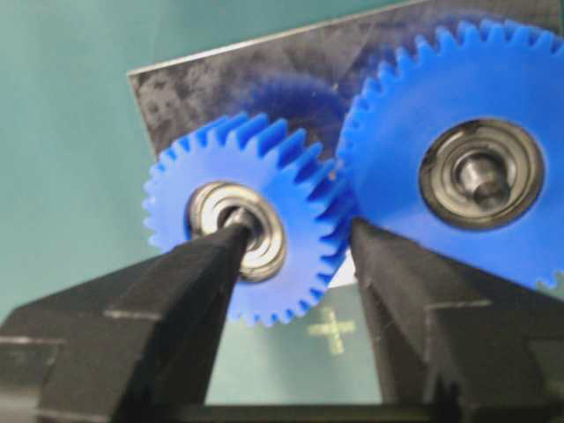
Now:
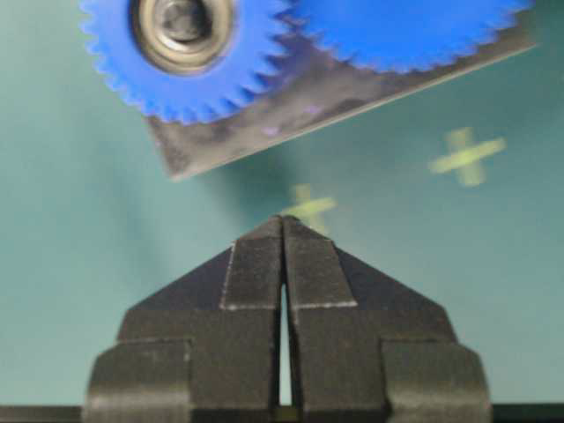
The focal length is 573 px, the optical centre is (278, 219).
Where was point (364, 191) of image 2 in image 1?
hidden
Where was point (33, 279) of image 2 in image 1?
hidden
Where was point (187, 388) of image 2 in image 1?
on the gripper
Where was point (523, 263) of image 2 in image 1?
hidden
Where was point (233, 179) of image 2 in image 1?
hidden
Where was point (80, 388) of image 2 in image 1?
out of view
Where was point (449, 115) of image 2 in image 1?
hidden
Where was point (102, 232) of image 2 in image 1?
hidden
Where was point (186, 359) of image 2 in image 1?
on the gripper
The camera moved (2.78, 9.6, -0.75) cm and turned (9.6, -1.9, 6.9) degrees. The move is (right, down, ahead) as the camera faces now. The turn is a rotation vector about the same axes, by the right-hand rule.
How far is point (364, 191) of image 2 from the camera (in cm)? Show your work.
In image 1: hidden, so can't triangulate
Depth: about 25.0 cm
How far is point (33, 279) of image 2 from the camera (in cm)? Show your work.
In image 1: hidden, so can't triangulate
Depth: about 28.4 cm
